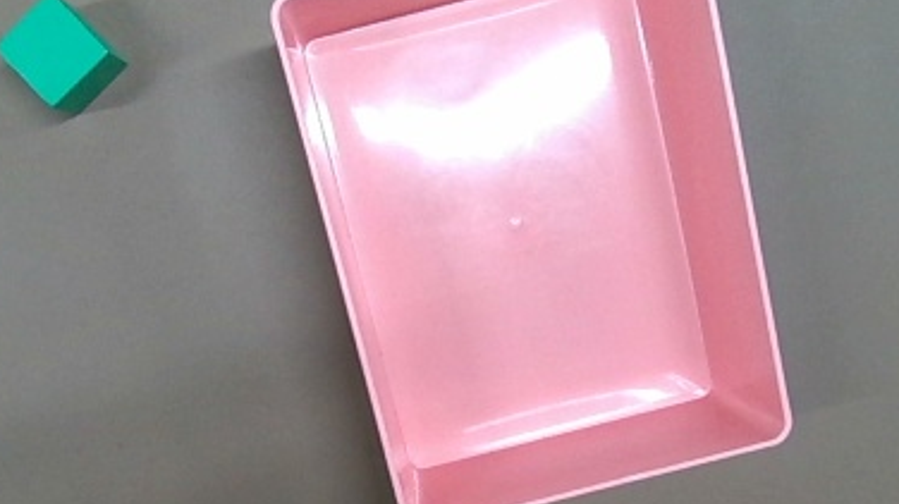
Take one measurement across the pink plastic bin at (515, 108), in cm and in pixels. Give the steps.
Real span ≈ 26.0 cm
Opposite edges: (337, 267), (742, 163)
Apparent span = √((742 − 337)² + (267 − 163)²) = 418 px
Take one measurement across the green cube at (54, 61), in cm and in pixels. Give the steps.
Real span ≈ 5.1 cm
Opposite edges: (31, 85), (90, 26)
Apparent span = √((90 − 31)² + (85 − 26)²) = 83 px
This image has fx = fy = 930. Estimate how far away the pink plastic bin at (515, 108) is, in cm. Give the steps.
Depth = focal length × real span ÷ apparent span = 930 × 26.0 ÷ 418 = 57.8 cm
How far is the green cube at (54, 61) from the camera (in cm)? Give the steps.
Depth = focal length × real span ÷ apparent span = 930 × 5.1 ÷ 83 = 57.1 cm
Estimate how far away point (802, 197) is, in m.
0.624
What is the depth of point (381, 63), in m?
0.600
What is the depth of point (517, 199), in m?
0.619
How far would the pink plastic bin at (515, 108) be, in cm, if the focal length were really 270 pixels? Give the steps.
Depth = focal length × real span ÷ apparent span = 270 × 26.0 ÷ 418 = 16.8 cm
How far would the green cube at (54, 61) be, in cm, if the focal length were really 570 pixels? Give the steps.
Depth = focal length × real span ÷ apparent span = 570 × 5.1 ÷ 83 = 35.0 cm
